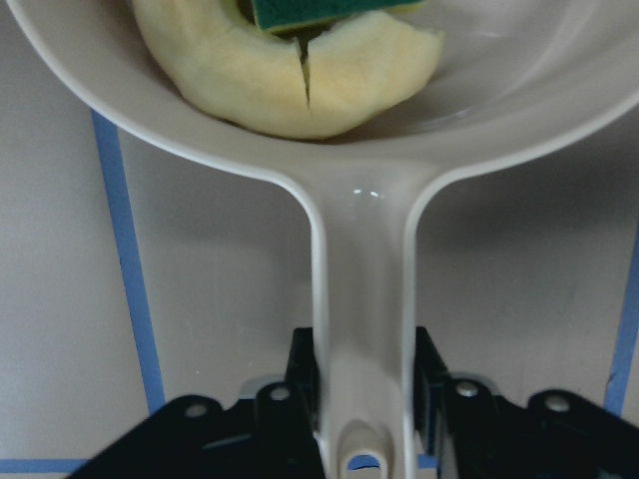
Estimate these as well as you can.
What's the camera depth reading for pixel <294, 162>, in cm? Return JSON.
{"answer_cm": 14.7}
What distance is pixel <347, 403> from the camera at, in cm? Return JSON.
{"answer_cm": 14.7}
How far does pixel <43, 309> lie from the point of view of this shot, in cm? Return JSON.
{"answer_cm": 22.3}
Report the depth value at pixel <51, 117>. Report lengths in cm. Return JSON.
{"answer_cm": 19.6}
